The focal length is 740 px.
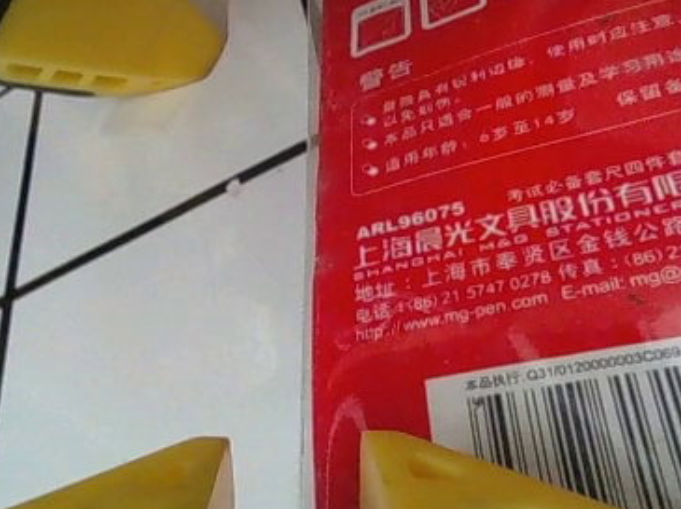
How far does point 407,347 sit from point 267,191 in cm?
6.0

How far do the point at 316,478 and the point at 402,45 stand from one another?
0.291ft

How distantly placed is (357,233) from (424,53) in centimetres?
4.3

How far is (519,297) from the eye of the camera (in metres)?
0.114

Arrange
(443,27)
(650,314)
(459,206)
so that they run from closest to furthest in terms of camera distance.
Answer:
1. (650,314)
2. (459,206)
3. (443,27)

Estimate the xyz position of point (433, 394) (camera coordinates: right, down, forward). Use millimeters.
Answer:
(13, 20, 109)

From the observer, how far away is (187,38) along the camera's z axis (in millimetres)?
196

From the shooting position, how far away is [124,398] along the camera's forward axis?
0.152 m

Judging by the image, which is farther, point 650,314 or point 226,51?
point 226,51

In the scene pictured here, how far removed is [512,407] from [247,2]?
14.8 centimetres

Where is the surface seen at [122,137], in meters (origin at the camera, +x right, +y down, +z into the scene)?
(-0.062, -0.033, 0.202)

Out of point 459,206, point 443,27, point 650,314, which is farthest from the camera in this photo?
point 443,27

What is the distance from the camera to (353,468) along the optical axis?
112 millimetres

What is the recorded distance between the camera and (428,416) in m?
0.109

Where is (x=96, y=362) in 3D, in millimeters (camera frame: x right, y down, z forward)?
(-54, 24, 161)

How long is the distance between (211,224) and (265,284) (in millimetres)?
25

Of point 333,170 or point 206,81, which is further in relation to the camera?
point 206,81

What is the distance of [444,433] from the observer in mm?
108

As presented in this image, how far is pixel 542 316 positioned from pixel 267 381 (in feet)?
0.173

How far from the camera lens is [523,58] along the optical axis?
137mm

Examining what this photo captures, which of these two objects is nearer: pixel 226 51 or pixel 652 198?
pixel 652 198

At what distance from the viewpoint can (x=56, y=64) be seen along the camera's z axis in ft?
0.576

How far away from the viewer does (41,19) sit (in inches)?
6.79
